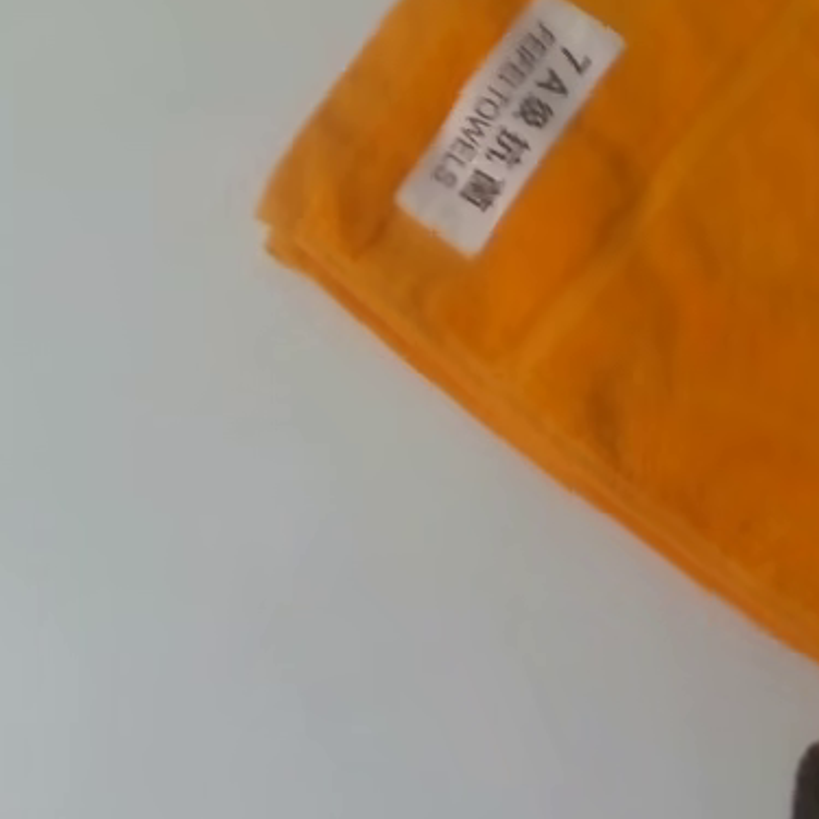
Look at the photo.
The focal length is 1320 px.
Set the gripper width for the white label: how wide is it? Tell me briefly.
About 0.031 meters, judging by the image.
I need the actual distance from the white label located at (x=518, y=105) to the towel located at (x=702, y=282), not the on-screen one. Tell me briefly.
I get 0.074 meters.
Please estimate the real-world length of the white label, taking its longest visible dimension. Tell me briefly.
About 0.078 meters, I think.
